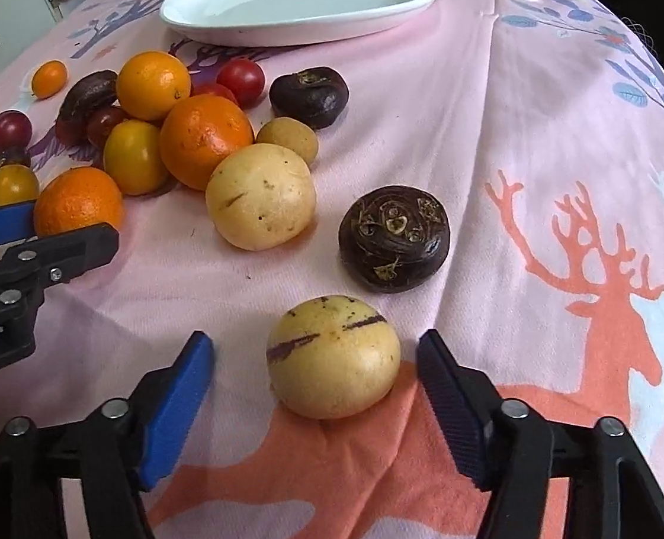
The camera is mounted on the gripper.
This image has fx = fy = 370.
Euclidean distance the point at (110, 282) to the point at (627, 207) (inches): 10.5
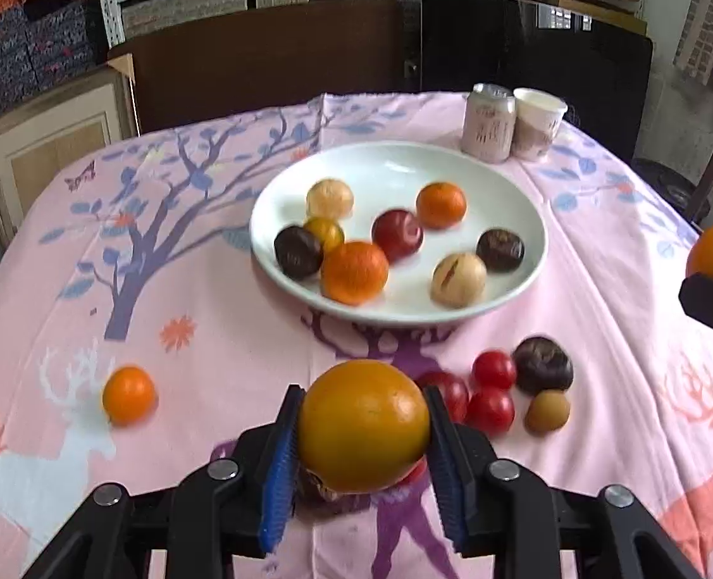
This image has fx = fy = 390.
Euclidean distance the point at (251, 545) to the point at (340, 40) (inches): 47.5
